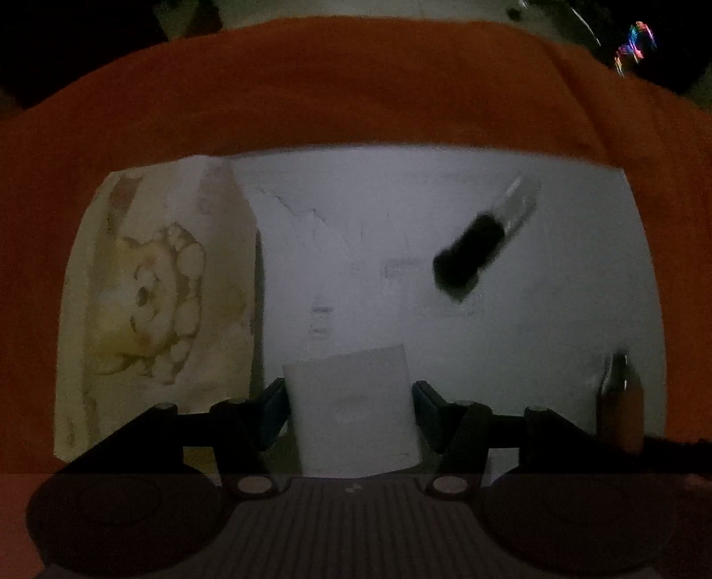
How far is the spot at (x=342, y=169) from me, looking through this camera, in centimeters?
17.9 cm

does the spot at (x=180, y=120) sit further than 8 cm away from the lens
yep

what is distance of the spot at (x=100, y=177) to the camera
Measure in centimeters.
18.5 cm

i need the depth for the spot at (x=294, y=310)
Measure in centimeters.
16.5 cm

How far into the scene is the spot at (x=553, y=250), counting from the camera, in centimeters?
16.9 cm

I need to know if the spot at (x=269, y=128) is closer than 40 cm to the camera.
yep

